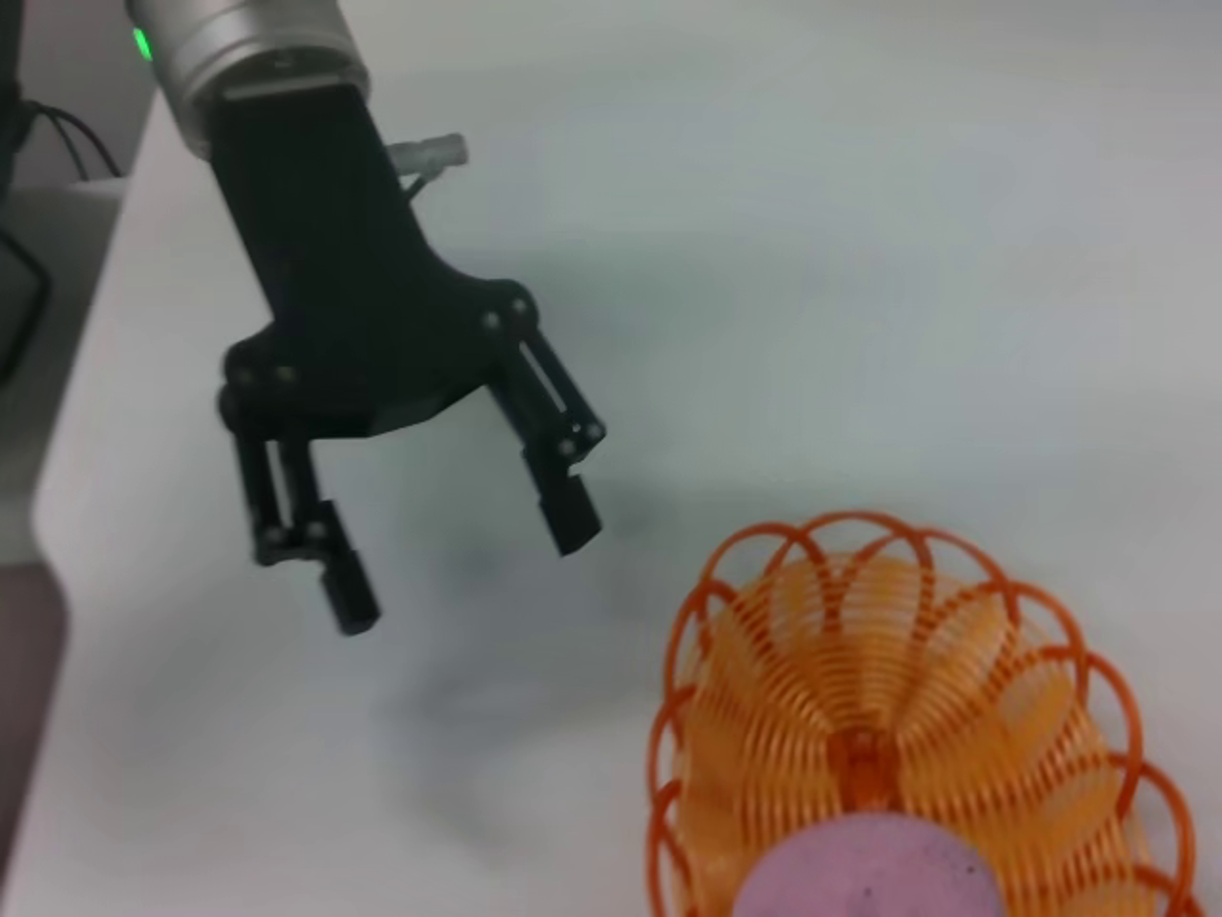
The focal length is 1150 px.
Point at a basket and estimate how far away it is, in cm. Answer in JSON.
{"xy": [898, 709], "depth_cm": 33.0}
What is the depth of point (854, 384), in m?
0.435
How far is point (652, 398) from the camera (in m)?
0.435
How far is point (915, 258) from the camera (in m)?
0.482
